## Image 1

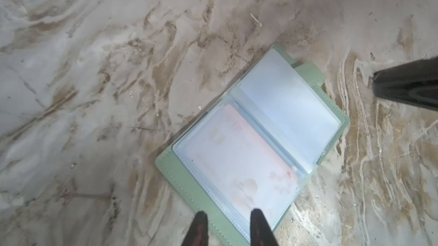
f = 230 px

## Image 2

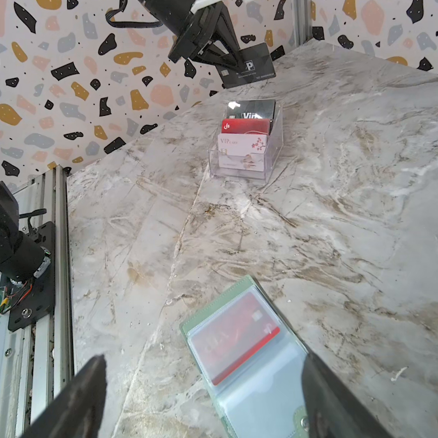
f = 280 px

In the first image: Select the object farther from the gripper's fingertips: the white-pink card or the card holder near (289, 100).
card holder

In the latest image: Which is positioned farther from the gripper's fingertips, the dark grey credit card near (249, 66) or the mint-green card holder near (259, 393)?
dark grey credit card

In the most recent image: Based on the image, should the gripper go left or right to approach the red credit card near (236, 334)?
right

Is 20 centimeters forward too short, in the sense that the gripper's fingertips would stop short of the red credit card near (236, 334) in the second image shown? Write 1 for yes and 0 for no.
0

